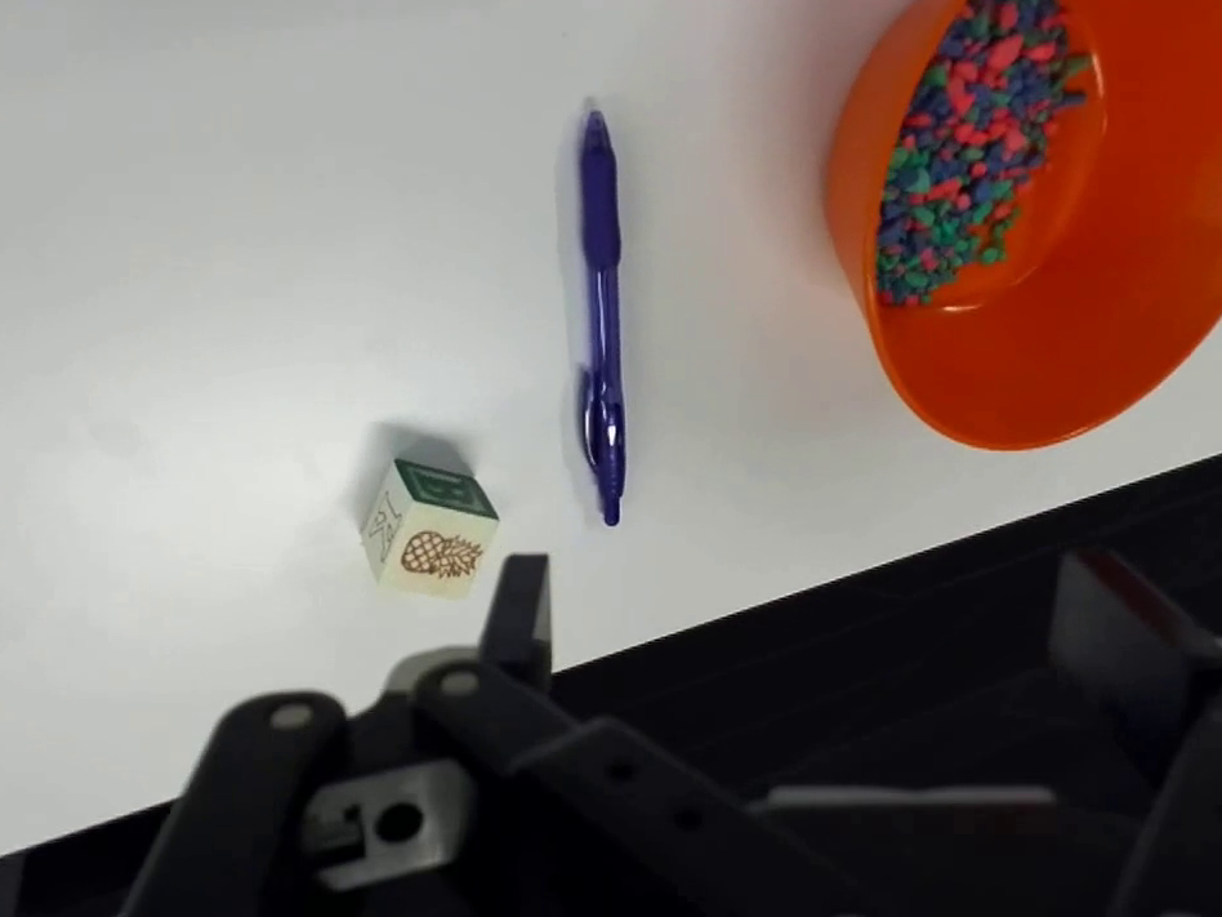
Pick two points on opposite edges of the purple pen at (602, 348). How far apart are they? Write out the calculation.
Real span ≈ 13.8 cm
Endpoints: (601, 115), (603, 519)
Apparent span = √((603 − 601)² + (519 − 115)²) = 404 px
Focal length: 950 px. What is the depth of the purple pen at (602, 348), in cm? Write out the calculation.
Distance from the camera = focal length × real span ÷ apparent span = 950 × 13.8 ÷ 404 = 32.5 cm
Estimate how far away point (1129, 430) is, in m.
0.450
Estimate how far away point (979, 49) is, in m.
0.315
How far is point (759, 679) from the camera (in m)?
1.553
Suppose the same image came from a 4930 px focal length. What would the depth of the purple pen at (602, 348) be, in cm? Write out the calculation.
Distance from the camera = focal length × real span ÷ apparent span = 4930 × 13.8 ÷ 404 = 168.4 cm
